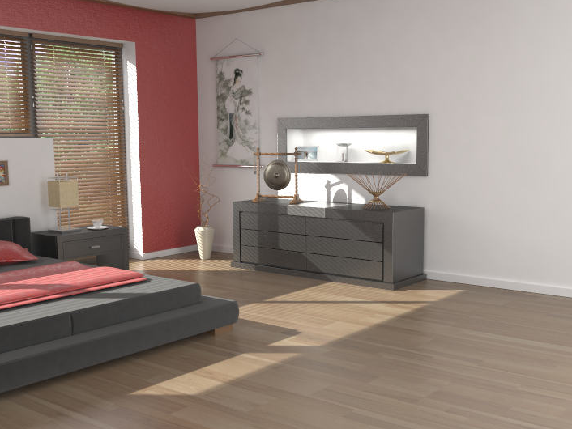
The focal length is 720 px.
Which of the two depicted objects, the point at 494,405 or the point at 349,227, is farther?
the point at 349,227

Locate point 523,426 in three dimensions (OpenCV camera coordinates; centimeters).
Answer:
(98, 87, 294)

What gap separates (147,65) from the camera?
7017mm

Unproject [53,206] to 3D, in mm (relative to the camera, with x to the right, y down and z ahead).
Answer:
(-1928, -63, 5973)

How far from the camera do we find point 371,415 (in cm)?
307

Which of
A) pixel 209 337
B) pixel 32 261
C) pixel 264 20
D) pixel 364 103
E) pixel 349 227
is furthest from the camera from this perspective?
pixel 264 20

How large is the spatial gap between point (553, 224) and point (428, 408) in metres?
2.68

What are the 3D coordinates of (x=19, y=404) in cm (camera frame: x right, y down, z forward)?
(-121, 86, 325)

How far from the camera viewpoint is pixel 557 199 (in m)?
5.28

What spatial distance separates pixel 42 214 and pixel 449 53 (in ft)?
11.9

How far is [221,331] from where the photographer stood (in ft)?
14.4

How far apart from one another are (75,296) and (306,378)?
56.0 inches

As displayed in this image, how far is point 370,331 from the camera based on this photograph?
14.4 feet

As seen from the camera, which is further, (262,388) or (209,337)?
(209,337)

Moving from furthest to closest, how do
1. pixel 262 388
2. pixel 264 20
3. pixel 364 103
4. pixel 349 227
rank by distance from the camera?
pixel 264 20 > pixel 364 103 > pixel 349 227 > pixel 262 388

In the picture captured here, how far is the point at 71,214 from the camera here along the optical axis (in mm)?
6665

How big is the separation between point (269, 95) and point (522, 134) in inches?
99.9

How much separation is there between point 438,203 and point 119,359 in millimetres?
3075

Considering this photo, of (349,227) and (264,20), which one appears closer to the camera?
(349,227)

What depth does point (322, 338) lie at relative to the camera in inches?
168

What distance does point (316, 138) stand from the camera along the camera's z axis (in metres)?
6.94

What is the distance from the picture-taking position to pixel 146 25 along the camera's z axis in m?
6.98

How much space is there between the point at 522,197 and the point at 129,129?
3.77m
